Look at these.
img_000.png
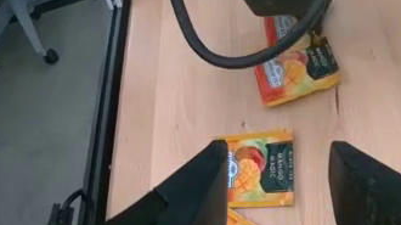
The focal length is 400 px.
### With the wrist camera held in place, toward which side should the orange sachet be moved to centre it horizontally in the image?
left

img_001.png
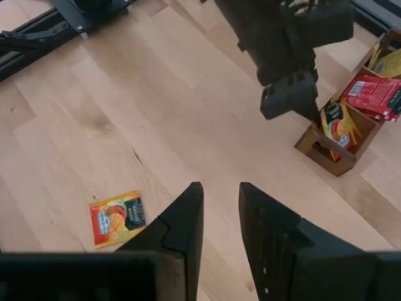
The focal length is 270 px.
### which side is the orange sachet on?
left

